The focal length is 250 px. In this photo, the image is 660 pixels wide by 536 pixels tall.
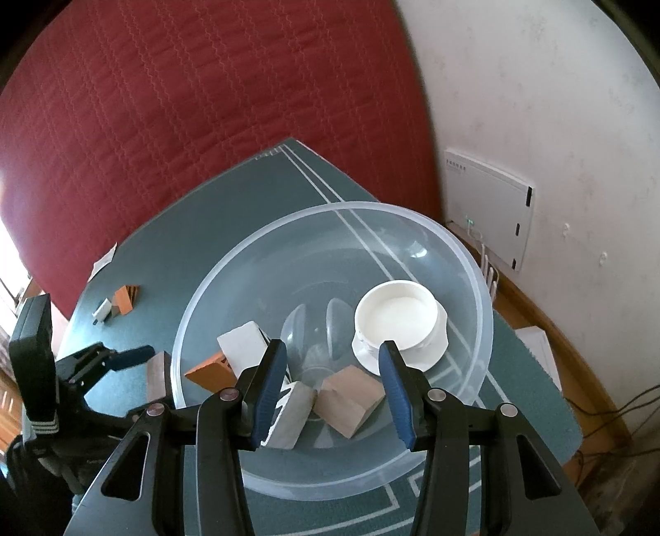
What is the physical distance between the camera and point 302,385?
5.24 inches

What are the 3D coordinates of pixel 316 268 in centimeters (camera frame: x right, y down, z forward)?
(-1.3, -1.0, 23.6)

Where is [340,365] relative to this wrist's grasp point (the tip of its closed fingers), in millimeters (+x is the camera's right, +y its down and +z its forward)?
(6, 23, 38)

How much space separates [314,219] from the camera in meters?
0.243

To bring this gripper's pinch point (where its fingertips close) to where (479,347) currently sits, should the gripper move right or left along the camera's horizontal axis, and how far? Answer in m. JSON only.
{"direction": "right", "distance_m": 0.077}

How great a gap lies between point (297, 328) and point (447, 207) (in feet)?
3.425

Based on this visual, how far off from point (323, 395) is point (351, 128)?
0.805m

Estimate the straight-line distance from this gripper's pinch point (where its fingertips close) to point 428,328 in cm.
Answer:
5.9

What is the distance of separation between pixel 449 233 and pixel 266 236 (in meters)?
0.166

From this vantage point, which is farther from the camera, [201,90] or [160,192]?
[160,192]

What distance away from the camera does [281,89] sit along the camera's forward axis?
573mm

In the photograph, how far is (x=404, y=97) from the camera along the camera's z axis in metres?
0.705

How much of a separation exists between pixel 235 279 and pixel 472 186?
35.52 inches

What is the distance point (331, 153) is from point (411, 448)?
824mm

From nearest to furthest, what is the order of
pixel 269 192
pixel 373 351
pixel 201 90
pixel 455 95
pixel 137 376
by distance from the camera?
pixel 373 351 < pixel 137 376 < pixel 269 192 < pixel 201 90 < pixel 455 95

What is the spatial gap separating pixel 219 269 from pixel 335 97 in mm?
700

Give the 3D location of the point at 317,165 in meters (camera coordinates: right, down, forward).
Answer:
(-0.024, -0.203, 0.425)

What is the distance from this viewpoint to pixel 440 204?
3.427 ft

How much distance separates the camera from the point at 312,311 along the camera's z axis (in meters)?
0.207

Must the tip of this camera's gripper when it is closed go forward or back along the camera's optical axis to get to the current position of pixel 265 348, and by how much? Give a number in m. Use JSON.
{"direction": "forward", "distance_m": 0.024}

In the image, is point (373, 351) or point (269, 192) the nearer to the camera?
point (373, 351)

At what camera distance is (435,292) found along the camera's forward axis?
7.03 inches

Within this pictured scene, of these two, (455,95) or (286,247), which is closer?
(286,247)

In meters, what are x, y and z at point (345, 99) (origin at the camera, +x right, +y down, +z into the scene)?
(0.049, -0.562, 0.655)

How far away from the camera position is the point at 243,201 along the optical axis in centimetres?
41.8

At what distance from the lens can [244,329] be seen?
156mm

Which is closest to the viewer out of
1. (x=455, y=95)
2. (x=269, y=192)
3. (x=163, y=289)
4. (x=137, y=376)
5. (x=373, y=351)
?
(x=373, y=351)
